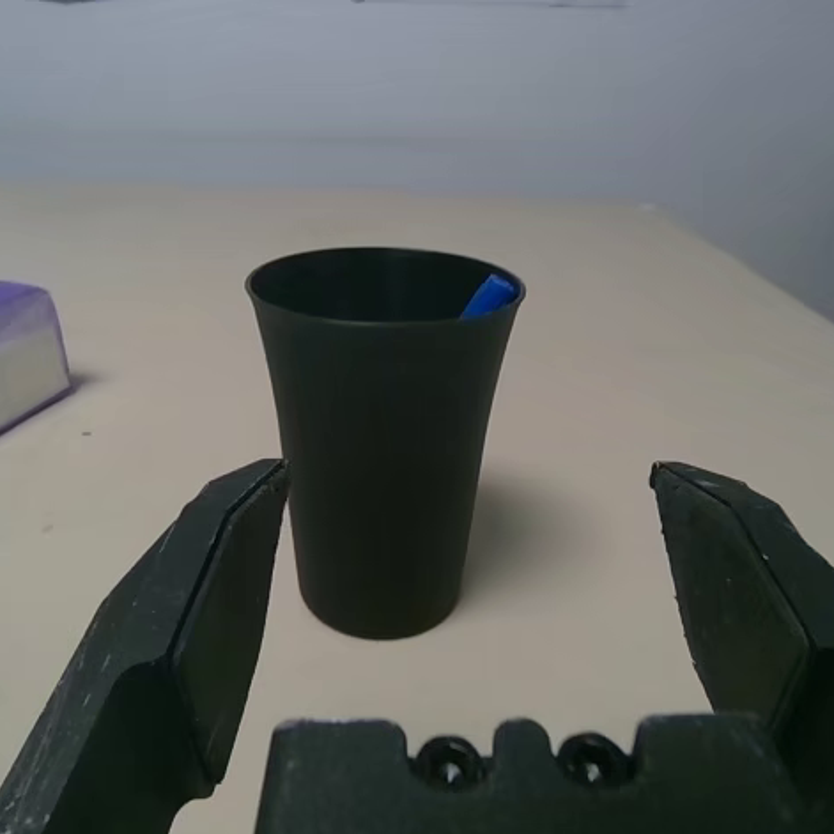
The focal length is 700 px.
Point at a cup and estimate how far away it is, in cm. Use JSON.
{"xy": [383, 436], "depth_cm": 19.8}
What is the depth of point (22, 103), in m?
1.355
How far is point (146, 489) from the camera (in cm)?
31.2
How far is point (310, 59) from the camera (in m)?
1.313
